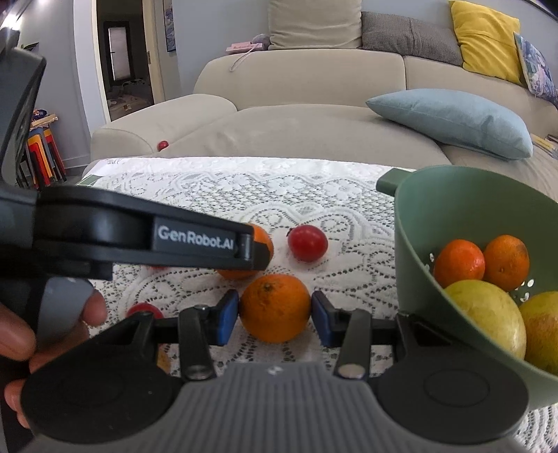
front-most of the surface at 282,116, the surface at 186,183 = surface at 186,183
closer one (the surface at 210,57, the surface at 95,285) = surface at 95,285
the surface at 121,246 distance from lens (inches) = 2.5
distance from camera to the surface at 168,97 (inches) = 96.3
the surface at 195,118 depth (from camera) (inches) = 32.6
